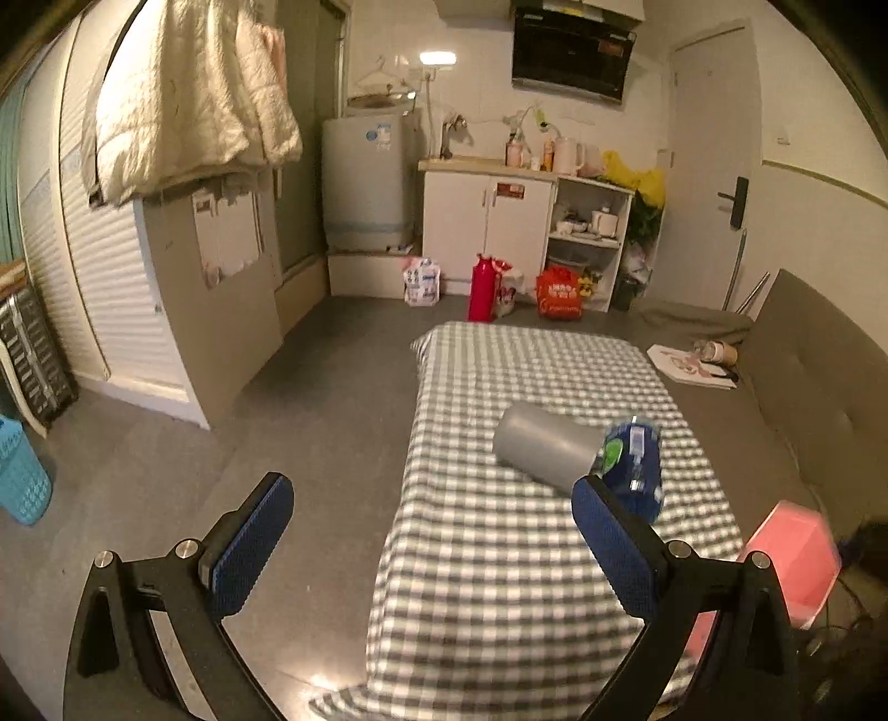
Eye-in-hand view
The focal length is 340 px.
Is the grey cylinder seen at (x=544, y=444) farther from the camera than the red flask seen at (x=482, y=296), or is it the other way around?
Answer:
the red flask
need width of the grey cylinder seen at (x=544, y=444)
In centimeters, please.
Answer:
6.5 centimeters
